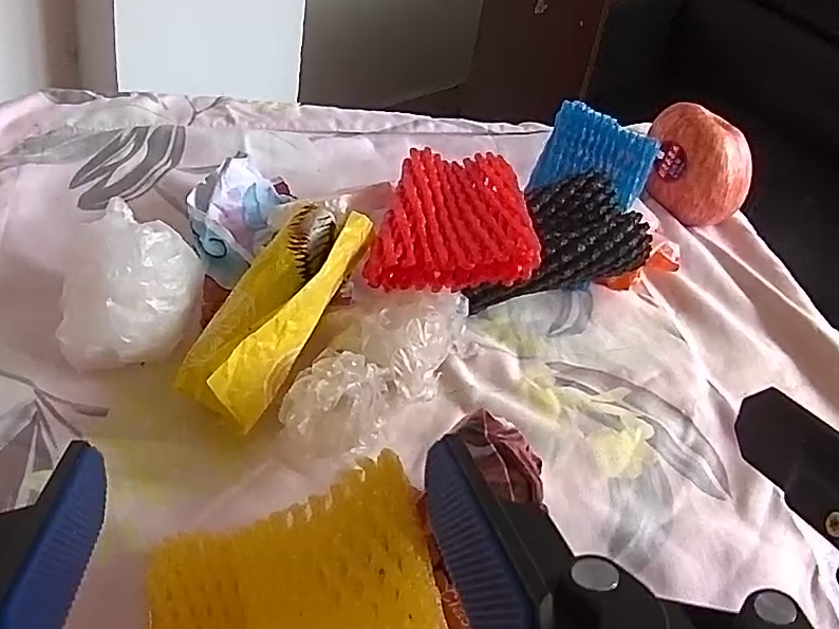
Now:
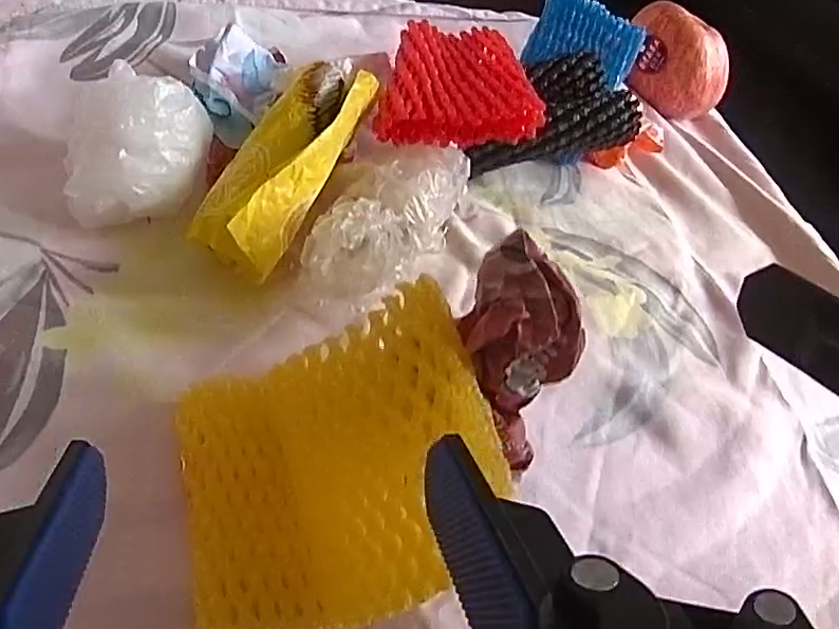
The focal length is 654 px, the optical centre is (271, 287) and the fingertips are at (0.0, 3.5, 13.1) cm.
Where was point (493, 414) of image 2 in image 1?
[442, 600]
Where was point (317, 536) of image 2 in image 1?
out of view
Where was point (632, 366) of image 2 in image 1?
[631, 509]
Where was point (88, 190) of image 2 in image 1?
[77, 337]
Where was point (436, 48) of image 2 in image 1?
[437, 180]
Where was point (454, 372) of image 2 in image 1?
[405, 557]
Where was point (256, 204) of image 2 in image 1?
[237, 359]
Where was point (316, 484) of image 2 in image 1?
out of view
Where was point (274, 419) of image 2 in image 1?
[240, 581]
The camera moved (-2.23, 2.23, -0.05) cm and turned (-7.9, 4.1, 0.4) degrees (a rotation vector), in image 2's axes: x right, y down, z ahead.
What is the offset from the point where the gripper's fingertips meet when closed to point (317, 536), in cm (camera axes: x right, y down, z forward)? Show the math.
Same point in image 1: out of view, so can't triangulate
Estimated depth ≈ 15.6 cm
Right of the camera ≈ 1.2 cm
Down from the camera ≈ 6.3 cm
From the fingertips = (right, down, depth) - fingertips = (1.2, 6.3, 15.6) - (0.0, 3.5, 13.1) = (1.2, 2.8, 2.5) cm
If I closed now, would that point be between the fingertips? no
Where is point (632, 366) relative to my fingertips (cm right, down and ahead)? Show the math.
Same point in image 1: (631, 509)
Lens distortion: too large to triangulate
Estimated depth ≈ 23.4 cm
Right of the camera ≈ 14.6 cm
Down from the camera ≈ 3.2 cm
From the fingertips = (right, down, depth) - fingertips = (14.6, 3.2, 23.4) - (0.0, 3.5, 13.1) = (14.6, -0.3, 10.3) cm
If I closed now, would that point be between the fingertips? no
